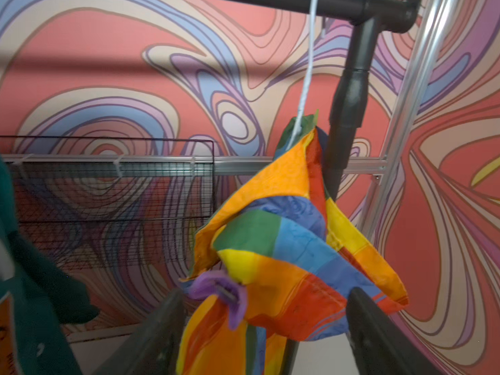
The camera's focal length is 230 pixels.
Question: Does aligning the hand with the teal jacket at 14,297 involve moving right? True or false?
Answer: False

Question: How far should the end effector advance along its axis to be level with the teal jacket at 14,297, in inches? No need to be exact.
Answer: Roughly 3 in

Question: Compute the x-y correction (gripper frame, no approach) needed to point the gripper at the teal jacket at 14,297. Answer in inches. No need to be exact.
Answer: Left: 9 in, down: 4 in

